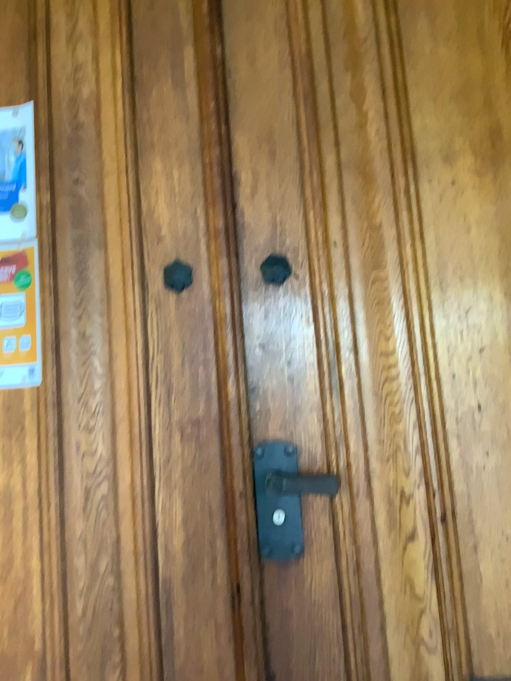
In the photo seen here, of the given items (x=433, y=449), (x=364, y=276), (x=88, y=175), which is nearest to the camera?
(x=433, y=449)

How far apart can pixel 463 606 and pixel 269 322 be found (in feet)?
2.10

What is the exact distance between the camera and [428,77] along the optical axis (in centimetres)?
117

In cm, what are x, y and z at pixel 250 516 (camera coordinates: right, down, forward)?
(-1, 35, 108)

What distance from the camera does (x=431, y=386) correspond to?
1.08 metres

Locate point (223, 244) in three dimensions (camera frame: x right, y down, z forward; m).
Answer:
(-0.06, -0.18, 1.14)

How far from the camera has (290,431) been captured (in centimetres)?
111

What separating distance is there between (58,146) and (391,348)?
2.68 feet

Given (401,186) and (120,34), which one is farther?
(120,34)

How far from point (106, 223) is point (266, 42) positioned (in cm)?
52

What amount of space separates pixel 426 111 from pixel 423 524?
32.2 inches

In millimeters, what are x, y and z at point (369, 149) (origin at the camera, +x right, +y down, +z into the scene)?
(237, -377, 1158)

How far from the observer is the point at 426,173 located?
1.14 metres

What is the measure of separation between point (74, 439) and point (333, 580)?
0.57 metres

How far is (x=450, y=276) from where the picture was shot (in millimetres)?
1114

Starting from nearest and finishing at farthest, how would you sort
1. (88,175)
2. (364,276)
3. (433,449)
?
(433,449) → (364,276) → (88,175)

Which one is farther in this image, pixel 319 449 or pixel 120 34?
pixel 120 34

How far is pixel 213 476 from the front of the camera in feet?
3.65

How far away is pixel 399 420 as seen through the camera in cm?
108

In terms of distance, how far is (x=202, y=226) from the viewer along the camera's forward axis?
117 centimetres

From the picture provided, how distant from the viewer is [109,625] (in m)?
1.10

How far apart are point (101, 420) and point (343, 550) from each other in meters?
0.54
